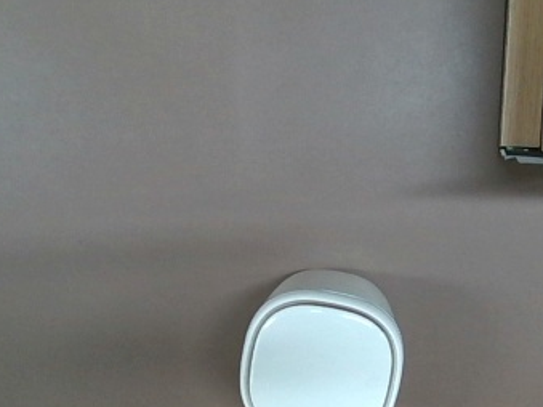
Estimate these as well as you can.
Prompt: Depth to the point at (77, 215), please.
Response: That's 65.8 centimetres.

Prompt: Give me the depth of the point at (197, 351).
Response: Approximately 65.4 centimetres.

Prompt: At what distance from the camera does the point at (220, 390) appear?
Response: Approximately 65.4 centimetres.

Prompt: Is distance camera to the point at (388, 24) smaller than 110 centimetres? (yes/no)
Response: Yes

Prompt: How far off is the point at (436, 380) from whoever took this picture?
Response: The point at (436, 380) sits about 61.9 centimetres away.

